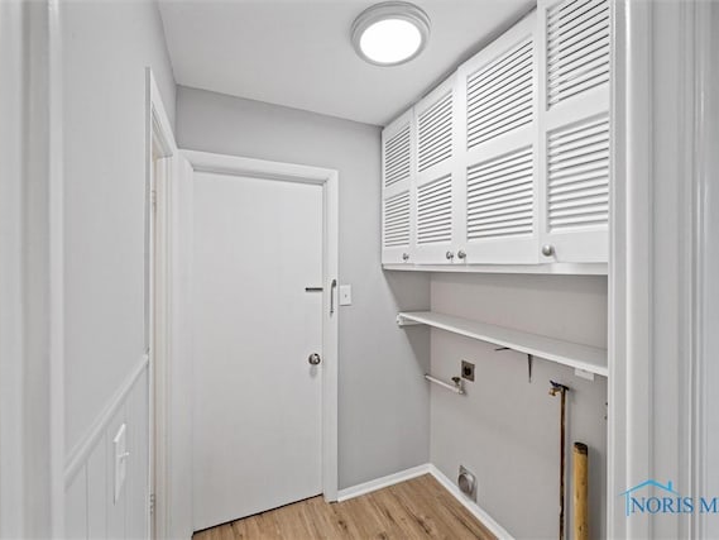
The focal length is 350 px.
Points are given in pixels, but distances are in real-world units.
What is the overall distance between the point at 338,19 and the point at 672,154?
1.19 metres

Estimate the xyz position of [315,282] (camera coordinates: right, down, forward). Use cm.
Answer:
(-27, 8, 207)

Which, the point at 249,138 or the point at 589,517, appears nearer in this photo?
the point at 589,517

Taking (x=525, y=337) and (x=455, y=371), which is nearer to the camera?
(x=525, y=337)

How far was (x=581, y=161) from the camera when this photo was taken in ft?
3.33

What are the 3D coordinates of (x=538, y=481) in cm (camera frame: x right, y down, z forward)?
(80, 95, 156)

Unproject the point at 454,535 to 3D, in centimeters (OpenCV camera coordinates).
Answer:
(48, 134, 175)

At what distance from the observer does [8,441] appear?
10.9 inches

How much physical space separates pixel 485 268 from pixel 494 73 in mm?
751

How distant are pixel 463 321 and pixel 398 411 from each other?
78 cm

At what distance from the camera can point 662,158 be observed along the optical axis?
546 mm

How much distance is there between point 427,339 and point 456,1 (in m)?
1.81

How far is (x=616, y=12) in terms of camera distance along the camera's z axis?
0.61 m

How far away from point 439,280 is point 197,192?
59.5 inches

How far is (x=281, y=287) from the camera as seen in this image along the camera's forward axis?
199 cm

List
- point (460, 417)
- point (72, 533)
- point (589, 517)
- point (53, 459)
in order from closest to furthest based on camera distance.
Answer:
point (53, 459), point (72, 533), point (589, 517), point (460, 417)

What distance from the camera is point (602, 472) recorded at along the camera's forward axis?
1.31 m

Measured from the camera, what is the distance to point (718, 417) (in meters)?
0.53

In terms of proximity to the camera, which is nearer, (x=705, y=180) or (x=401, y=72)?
(x=705, y=180)

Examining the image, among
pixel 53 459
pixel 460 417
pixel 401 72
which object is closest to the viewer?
pixel 53 459

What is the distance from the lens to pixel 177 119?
1734 millimetres

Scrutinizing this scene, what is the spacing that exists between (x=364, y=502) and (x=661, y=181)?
7.03 feet

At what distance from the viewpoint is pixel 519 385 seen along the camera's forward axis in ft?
5.45
